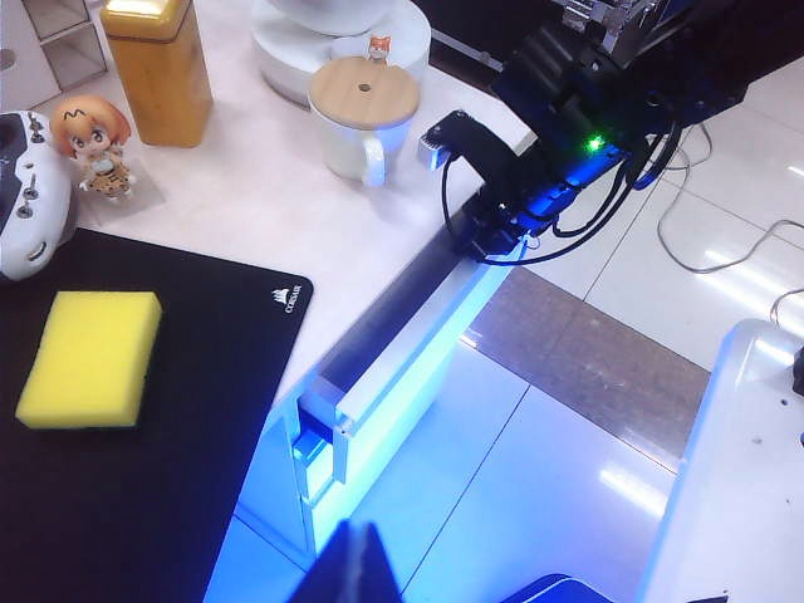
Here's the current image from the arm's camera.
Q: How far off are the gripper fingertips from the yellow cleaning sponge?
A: 36.3 centimetres
